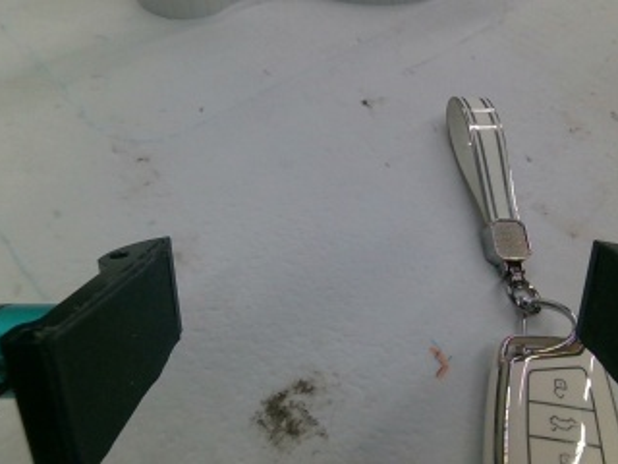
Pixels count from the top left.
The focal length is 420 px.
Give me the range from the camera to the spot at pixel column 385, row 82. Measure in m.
Around 0.239 m
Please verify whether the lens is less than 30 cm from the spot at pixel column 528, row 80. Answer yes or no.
Yes
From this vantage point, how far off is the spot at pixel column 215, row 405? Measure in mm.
Around 141 mm
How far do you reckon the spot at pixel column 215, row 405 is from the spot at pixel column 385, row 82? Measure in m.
Around 0.189 m
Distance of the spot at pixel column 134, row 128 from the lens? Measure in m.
Around 0.208 m
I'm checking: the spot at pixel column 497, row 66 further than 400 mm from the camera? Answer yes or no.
No
